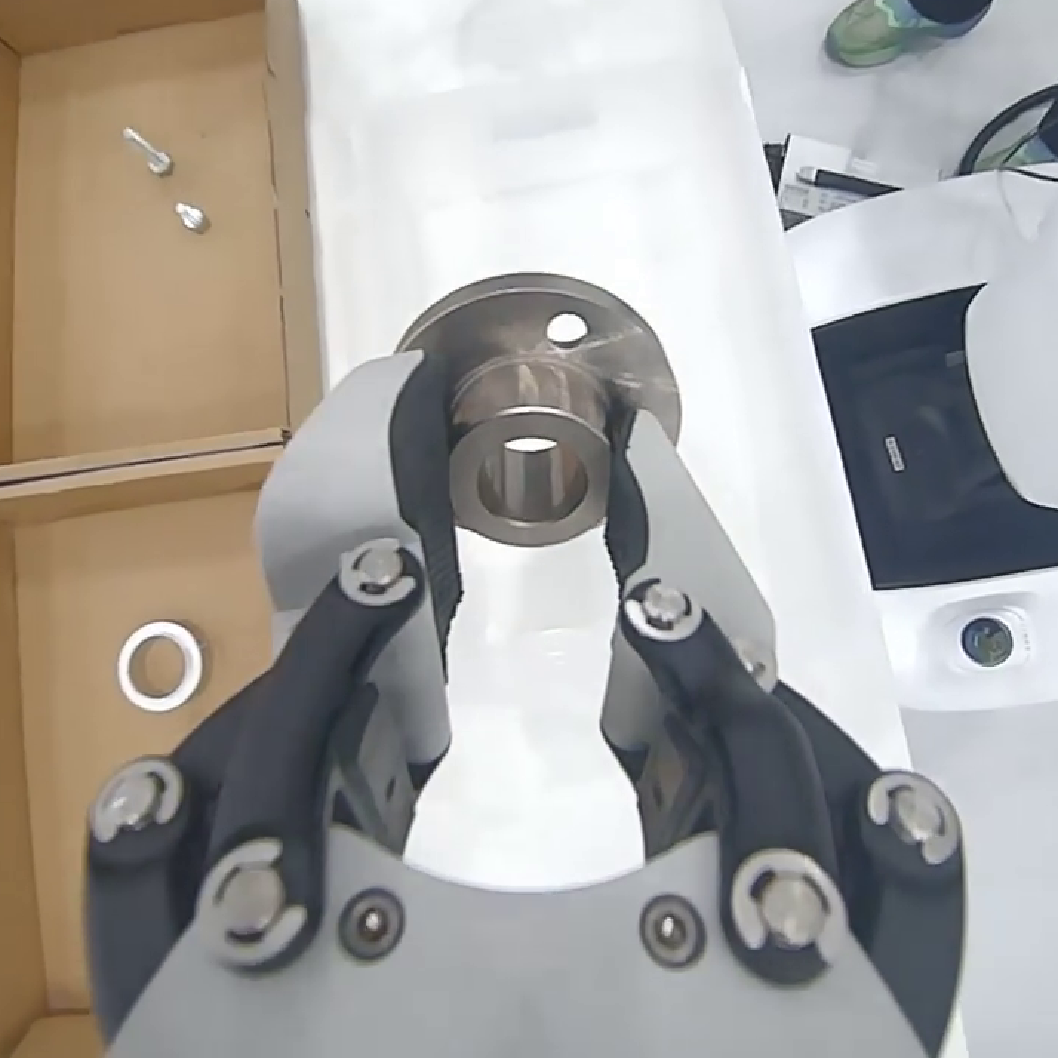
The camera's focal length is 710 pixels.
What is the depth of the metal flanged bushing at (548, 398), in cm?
13.4
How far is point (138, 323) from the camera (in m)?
0.45
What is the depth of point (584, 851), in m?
0.38
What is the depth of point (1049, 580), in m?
0.70
